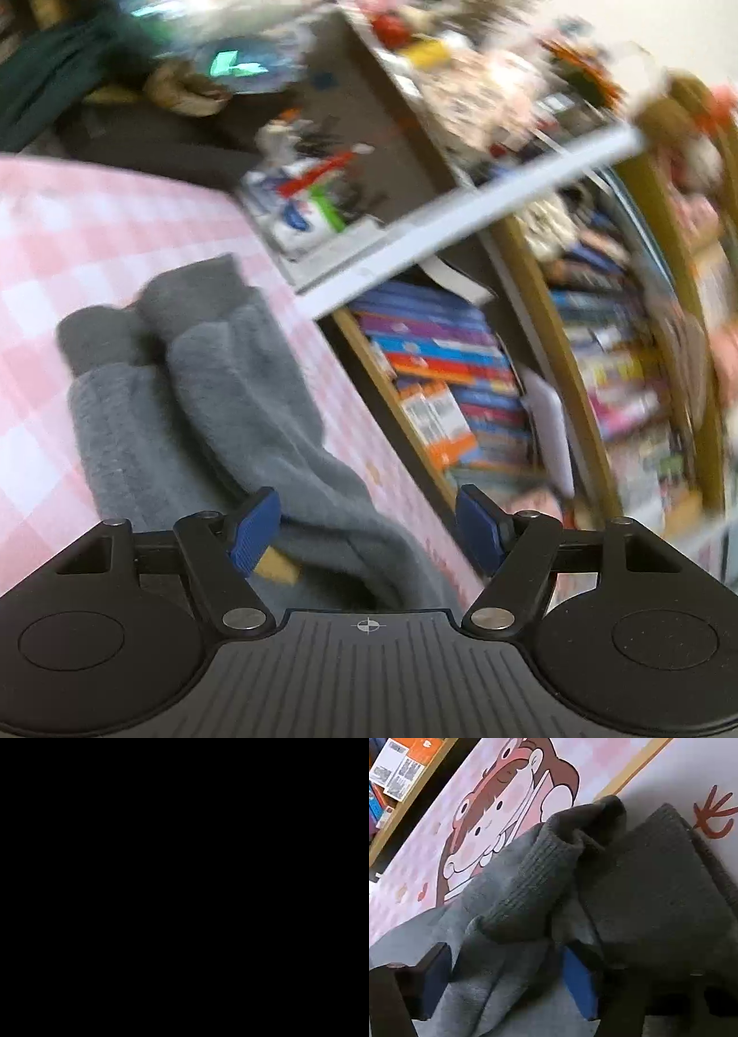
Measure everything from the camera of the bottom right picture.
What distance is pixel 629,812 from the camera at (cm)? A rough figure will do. ~19 centimetres.
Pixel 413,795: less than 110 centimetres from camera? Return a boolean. True
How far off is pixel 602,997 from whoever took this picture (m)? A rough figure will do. ~0.09 metres.
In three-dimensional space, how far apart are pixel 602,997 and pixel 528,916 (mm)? ~59 millimetres.
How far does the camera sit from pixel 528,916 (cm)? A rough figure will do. ~14 centimetres.
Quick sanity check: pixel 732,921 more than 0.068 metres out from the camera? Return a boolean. True
